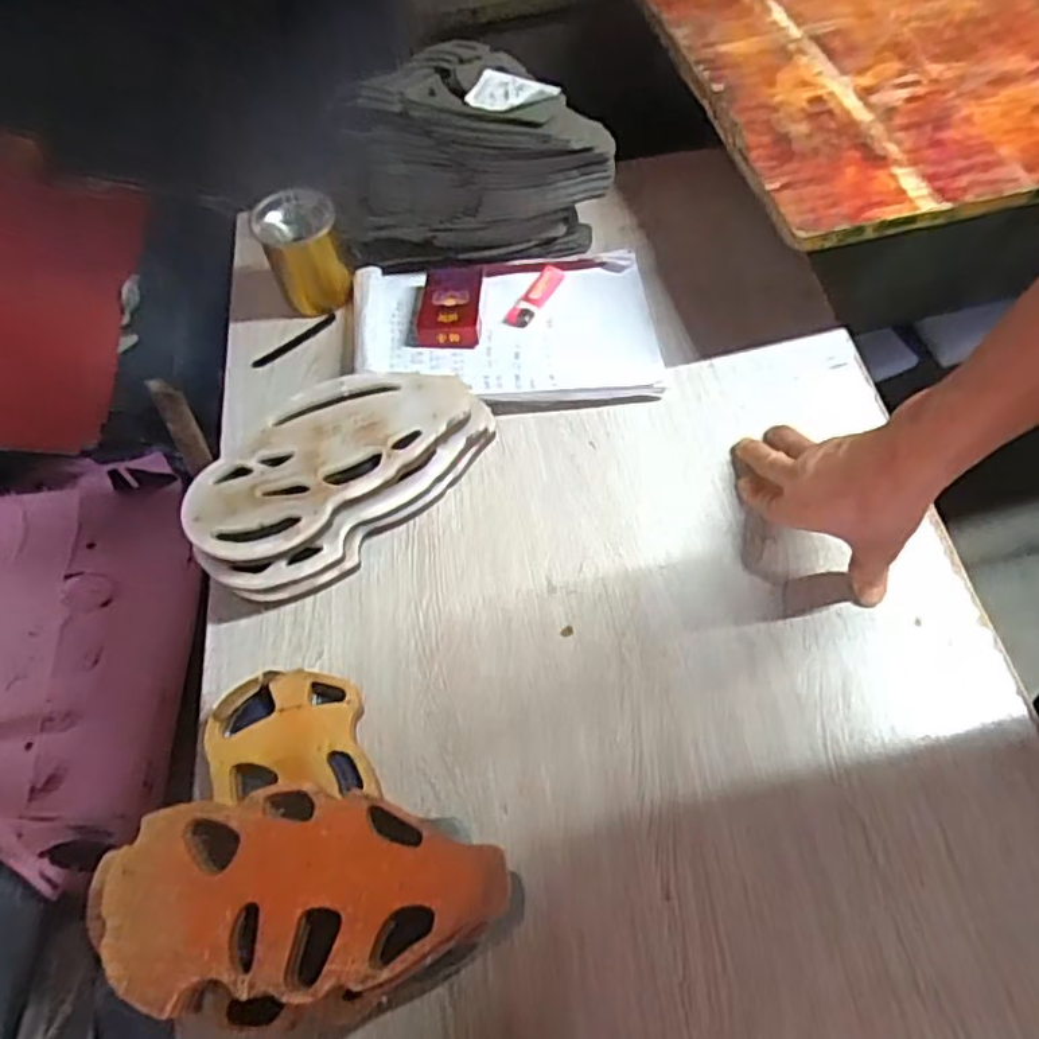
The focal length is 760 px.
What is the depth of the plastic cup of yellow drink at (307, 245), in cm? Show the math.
Opposite edges: (276, 192), (338, 309)
Actual size: about 12.8 cm
Apparent size = sqrt((338 - 276)^2 + (309 - 192)^2) = 132 px
Depth = focal length * actual size / apparent size = 760 * 12.8 / 132 = 73.7 cm
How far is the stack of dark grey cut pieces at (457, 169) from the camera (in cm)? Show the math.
Opposite edges: (332, 149), (615, 149)
Actual size: about 27.3 cm
Apparent size = 615 - 332 = 283 px
Depth = focal length * actual size / apparent size = 760 * 27.3 / 283 = 73.3 cm
